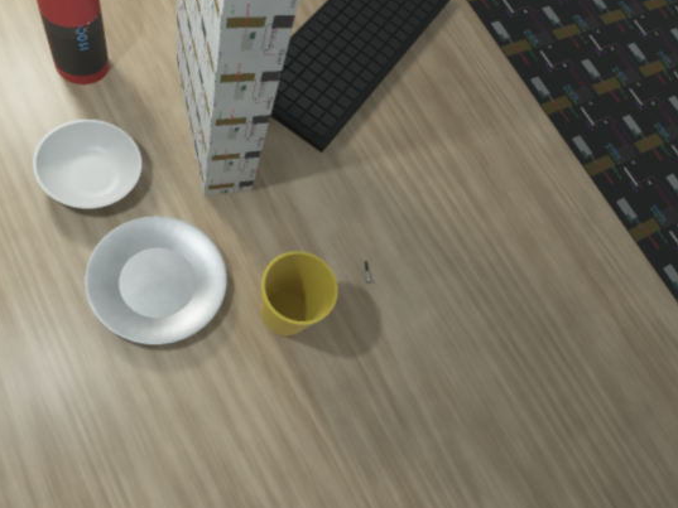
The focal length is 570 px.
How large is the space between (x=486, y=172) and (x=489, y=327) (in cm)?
21.8

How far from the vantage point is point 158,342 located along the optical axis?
559mm

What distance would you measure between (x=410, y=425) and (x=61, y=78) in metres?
0.564

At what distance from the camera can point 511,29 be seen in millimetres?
2155

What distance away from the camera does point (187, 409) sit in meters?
0.558

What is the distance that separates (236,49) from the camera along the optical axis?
1.467 ft

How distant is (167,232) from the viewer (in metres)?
0.611

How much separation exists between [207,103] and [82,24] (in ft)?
0.609

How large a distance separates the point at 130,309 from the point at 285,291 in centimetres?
16.5

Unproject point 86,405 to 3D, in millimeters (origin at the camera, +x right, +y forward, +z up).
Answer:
(-243, 535, -146)

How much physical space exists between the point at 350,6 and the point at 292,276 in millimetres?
424

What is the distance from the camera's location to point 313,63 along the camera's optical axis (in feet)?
2.455

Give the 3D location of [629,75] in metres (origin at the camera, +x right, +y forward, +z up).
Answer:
(1.096, 2.227, 0.676)

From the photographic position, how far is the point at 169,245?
61.3cm

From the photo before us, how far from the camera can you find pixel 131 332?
558 mm

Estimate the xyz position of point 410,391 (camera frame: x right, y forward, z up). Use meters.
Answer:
(0.079, 0.627, -0.152)

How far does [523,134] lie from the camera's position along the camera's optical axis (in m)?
0.819
